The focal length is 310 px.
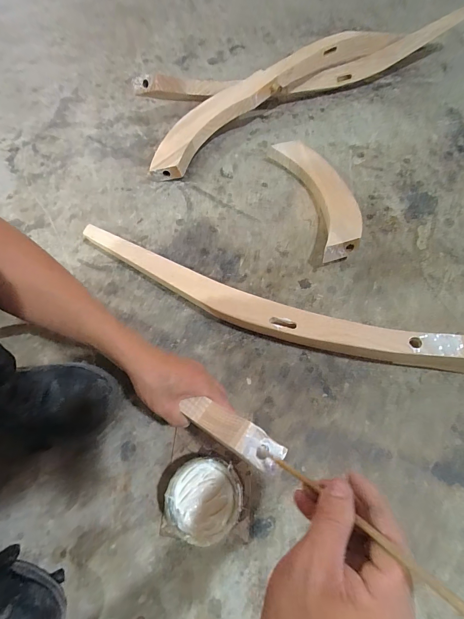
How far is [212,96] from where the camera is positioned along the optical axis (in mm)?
705

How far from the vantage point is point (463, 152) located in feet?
2.19

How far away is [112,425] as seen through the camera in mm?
431

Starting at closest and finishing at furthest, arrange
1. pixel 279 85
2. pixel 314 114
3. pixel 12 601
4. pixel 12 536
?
pixel 12 601 → pixel 12 536 → pixel 279 85 → pixel 314 114

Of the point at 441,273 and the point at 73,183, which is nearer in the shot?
the point at 441,273

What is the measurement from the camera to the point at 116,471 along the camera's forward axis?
1.329 ft

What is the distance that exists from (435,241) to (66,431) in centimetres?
66.2

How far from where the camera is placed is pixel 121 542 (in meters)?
0.37

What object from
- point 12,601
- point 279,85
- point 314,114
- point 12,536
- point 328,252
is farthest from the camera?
point 314,114

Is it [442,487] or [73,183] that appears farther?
[73,183]

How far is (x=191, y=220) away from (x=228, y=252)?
107 mm

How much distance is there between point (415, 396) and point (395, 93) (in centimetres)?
75.8

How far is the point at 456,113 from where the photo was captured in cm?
72.5

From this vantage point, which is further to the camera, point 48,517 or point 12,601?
point 48,517

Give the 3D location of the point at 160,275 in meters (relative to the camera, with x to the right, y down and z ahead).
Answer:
(-0.114, -0.054, 0.498)

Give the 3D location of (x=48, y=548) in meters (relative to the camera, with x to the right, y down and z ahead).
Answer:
(-0.215, 0.280, 0.368)

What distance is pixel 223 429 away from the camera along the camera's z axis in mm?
314

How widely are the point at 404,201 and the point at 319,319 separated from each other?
0.36 m

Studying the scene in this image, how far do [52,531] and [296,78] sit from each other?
36.72 inches

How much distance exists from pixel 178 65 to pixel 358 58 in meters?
0.49

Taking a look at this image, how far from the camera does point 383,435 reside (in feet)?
1.35

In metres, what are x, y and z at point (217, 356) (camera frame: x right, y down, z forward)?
(-0.021, 0.071, 0.470)

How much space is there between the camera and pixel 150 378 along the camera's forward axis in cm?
33.6
